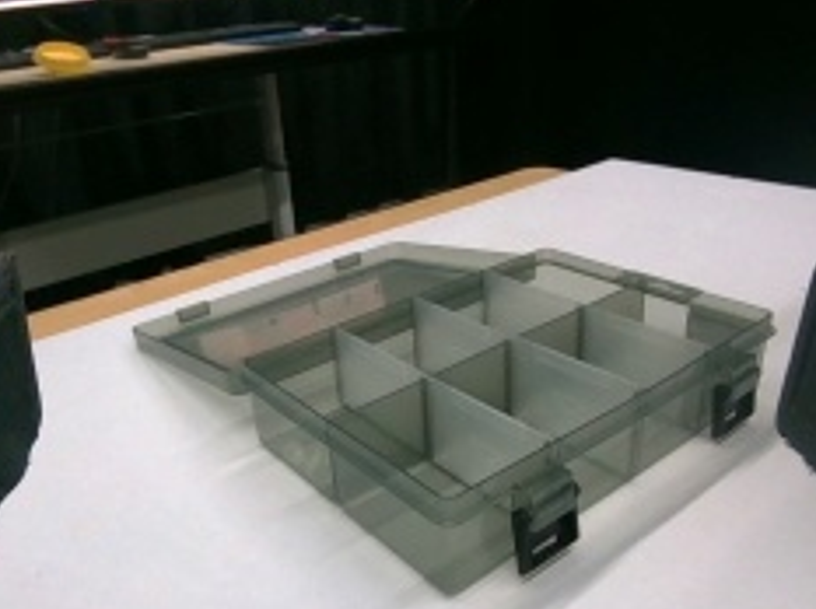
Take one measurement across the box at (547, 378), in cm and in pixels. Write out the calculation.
True size: about 21.6 cm
Endpoints: (288, 463), (761, 309)
Size in pixels = sqrt((761 - 288)^2 + (463 - 309)^2) = 497 px
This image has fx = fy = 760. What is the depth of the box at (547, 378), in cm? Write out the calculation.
Depth = focal length * true size / size in pixels = 760 * 21.6 / 497 = 33.0 cm
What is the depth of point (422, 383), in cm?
29.9
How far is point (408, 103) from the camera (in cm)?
221.9
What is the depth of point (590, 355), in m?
0.352
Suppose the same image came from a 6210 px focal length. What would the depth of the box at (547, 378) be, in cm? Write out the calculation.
Depth = focal length * true size / size in pixels = 6210 * 21.6 / 497 = 269.9 cm
